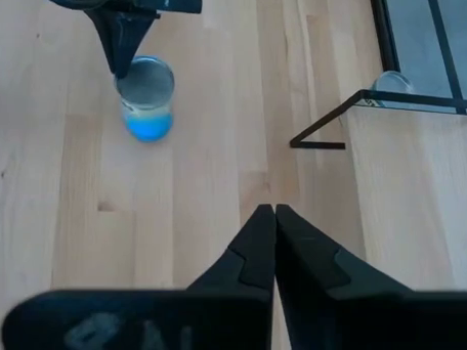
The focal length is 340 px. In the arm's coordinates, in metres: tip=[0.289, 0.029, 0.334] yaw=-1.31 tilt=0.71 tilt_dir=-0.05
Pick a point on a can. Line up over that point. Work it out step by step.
Can: pixel (145, 88)
Where the gripper would land: (175, 257)
Gap right in the picture ≈ -0.053 m
Gap up in the picture ≈ 0.182 m
Picture right, in the arm's axes = (cos(yaw), sin(yaw)) = (cos(-1.31), sin(-1.31)) = (0.258, -0.966)
Picture up, in the arm's axes = (-sin(yaw), cos(yaw)) = (0.966, 0.258)
Move = gap right × picture right + gap up × picture up = -0.053 × (0.258, -0.966) + 0.182 × (0.966, 0.258) = (0.162, 0.098) m
New position = tip + move = (0.289, 0.029) + (0.162, 0.098) = (0.451, 0.127) m
Distance to move = √(0.162² + 0.098²) = 0.189 m
Lined up already (within 0.02 m)? 0.189 ≥ 0.02, so no
